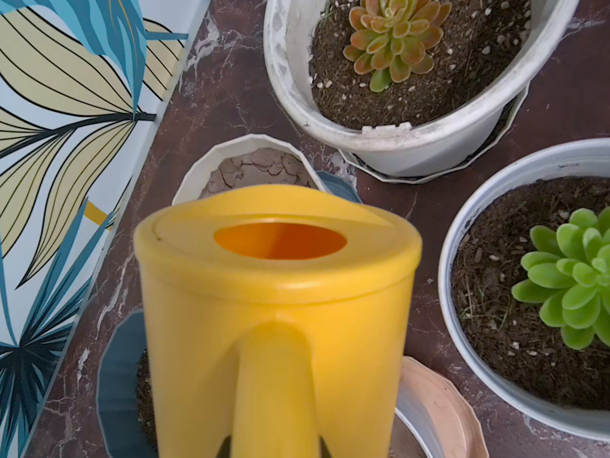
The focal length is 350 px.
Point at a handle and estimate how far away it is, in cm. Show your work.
Position in the image: (277, 442)
Edges: (231, 443), (319, 443)
Span in the image = 319 - 231 = 88 px
True span ≈ 1.6 cm
Depth = focal length * true span / span in the image = 350 * 1.6 / 88 = 6.4 cm
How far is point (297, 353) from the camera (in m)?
0.075
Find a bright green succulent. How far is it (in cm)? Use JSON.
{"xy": [601, 282], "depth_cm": 15.8}
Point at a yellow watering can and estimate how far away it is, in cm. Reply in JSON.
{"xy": [277, 271], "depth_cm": 8.2}
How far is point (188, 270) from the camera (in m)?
0.085
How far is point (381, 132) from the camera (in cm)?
19.1
